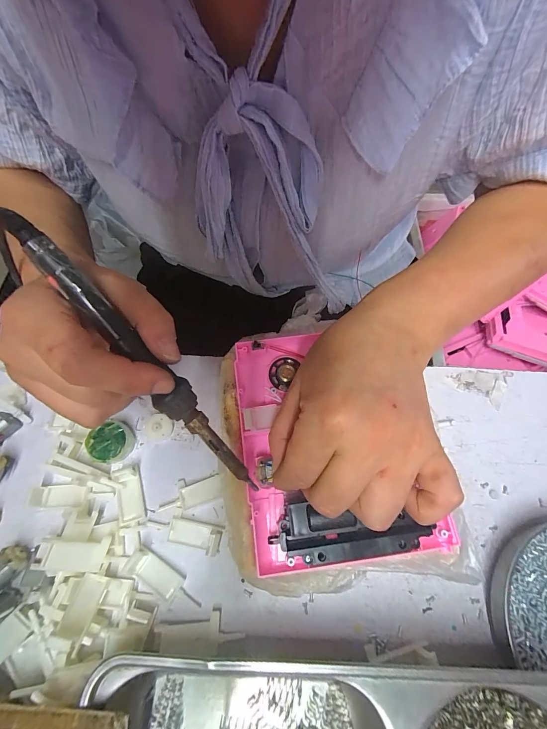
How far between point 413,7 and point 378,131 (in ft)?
0.154

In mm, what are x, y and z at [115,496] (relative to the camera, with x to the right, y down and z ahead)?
(-125, 105, 247)

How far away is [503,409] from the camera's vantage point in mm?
277

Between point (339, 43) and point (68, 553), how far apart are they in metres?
0.339

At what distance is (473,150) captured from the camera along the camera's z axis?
0.220 metres

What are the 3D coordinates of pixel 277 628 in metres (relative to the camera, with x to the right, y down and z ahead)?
(0.003, 0.182, 0.214)

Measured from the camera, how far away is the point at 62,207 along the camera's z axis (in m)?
0.292

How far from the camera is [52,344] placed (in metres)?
0.138

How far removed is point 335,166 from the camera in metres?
0.199

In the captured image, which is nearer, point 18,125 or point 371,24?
point 371,24

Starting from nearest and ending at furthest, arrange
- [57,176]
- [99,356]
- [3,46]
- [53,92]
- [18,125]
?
[99,356]
[3,46]
[53,92]
[18,125]
[57,176]

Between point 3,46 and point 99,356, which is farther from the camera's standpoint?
point 3,46

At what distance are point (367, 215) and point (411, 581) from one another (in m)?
0.273

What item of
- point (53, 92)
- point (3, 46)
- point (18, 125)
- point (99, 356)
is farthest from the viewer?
point (18, 125)

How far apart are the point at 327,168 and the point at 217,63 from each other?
0.081m

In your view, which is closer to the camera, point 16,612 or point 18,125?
point 16,612

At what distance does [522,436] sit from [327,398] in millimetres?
229

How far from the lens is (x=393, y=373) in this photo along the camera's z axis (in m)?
0.166

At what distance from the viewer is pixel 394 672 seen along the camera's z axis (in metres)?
0.173

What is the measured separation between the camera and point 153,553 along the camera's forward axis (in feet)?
0.755

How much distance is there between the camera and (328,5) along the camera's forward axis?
0.141 meters

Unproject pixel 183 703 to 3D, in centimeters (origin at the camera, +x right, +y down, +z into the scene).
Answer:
(-5.6, 21.2, 19.4)

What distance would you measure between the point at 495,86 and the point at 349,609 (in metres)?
0.339
